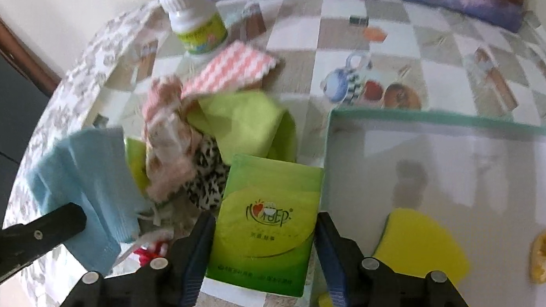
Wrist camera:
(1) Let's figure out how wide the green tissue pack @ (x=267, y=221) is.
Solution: About 4.3 cm
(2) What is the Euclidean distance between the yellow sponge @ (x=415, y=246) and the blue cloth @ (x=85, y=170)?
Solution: About 21.4 cm
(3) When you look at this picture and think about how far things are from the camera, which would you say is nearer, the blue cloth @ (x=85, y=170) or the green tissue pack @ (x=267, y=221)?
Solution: The green tissue pack
